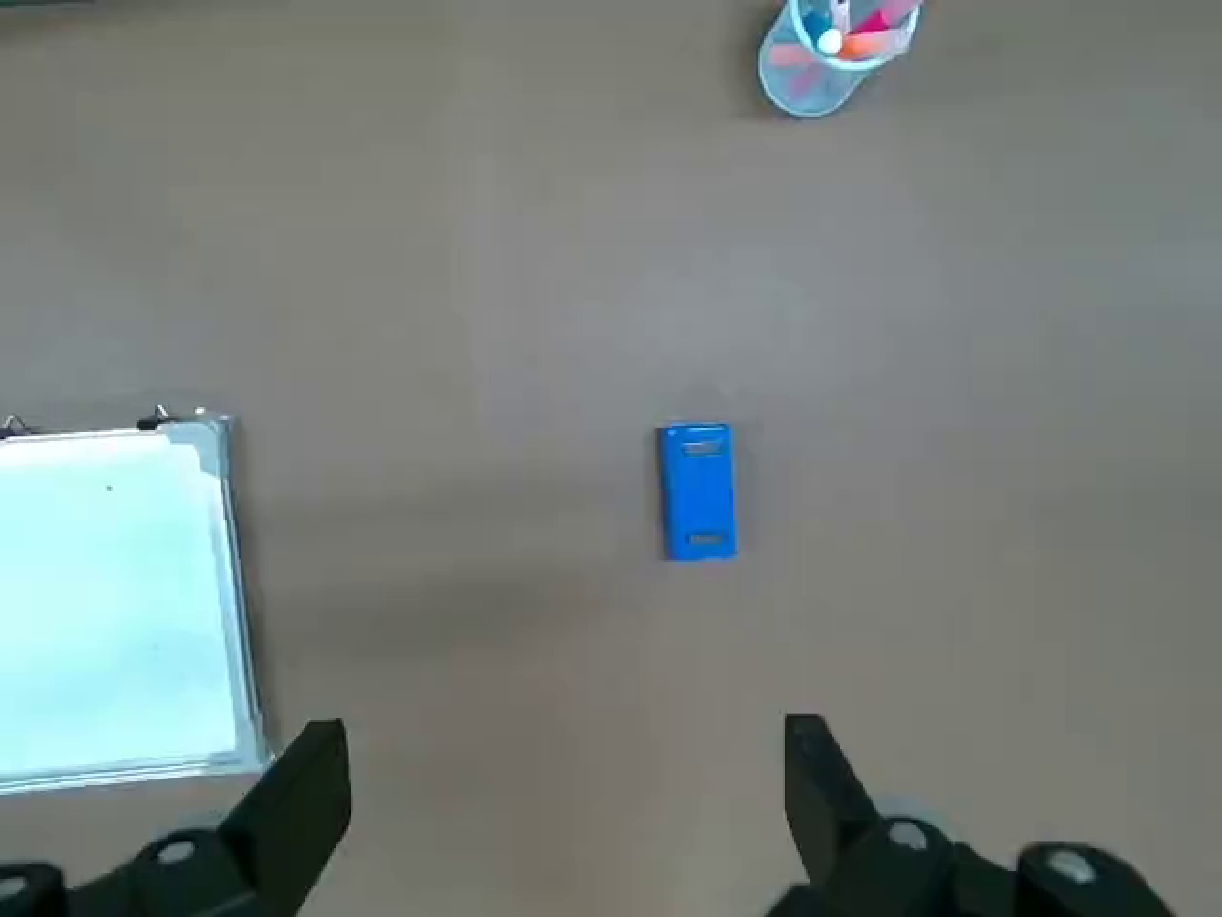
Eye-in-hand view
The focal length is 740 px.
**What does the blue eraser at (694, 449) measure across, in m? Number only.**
0.055

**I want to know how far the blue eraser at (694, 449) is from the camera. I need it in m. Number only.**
0.583

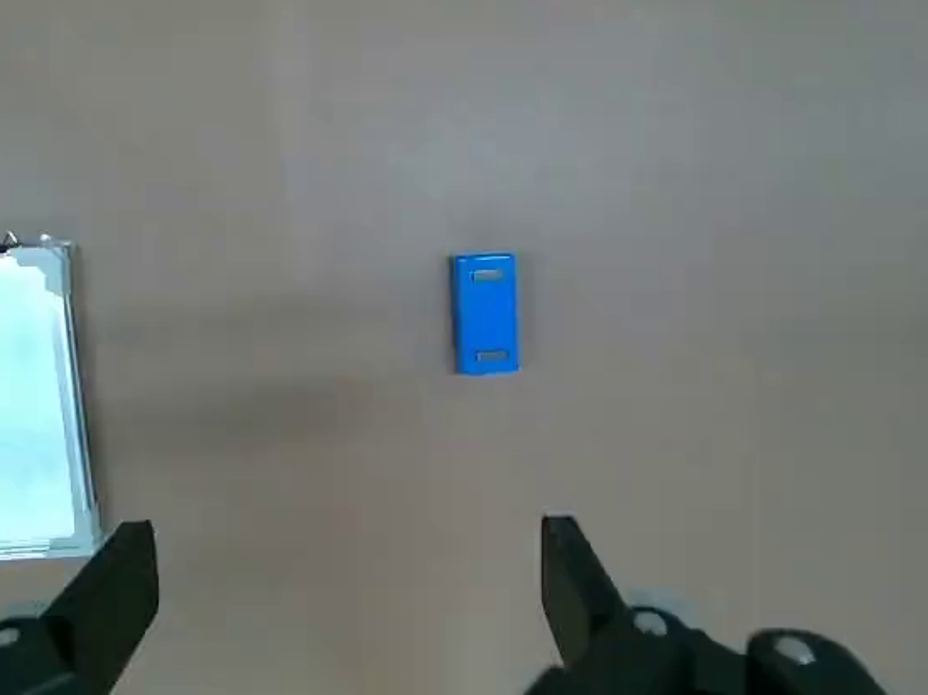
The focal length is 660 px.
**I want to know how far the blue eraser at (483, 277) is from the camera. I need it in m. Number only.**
0.576

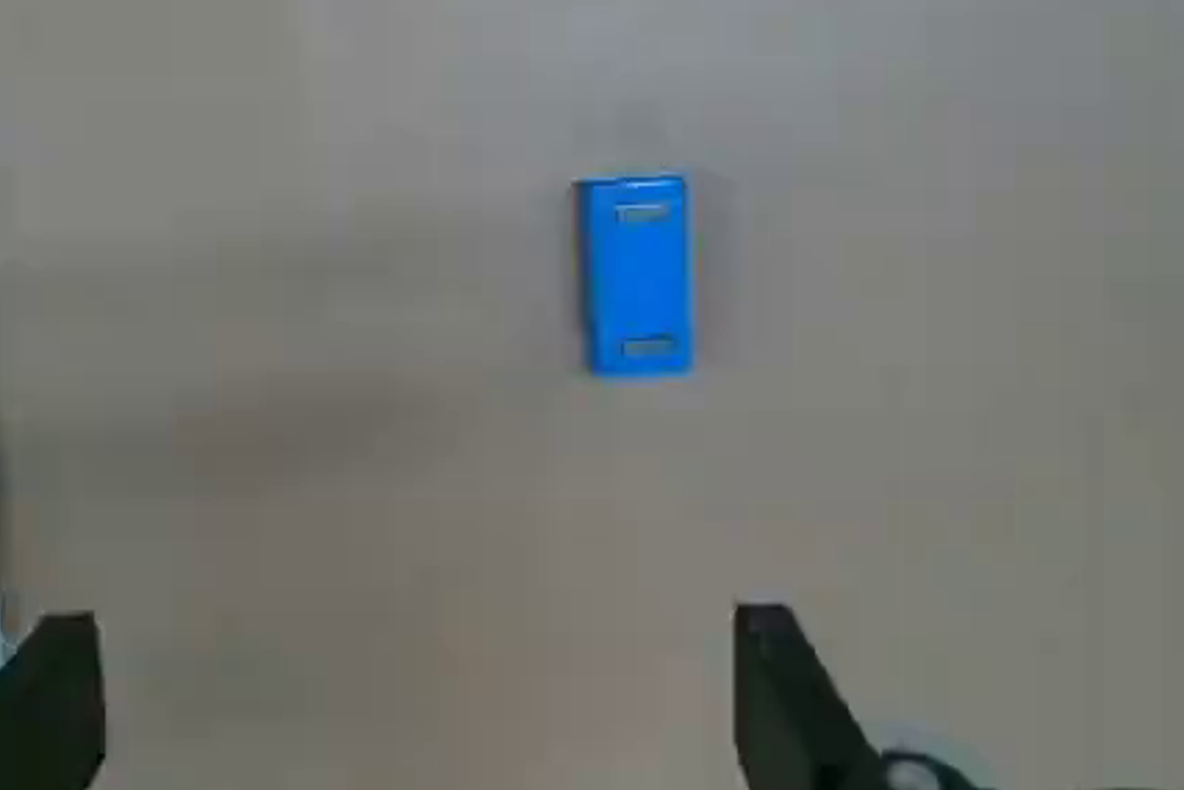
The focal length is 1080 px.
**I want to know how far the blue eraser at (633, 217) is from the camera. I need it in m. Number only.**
0.571

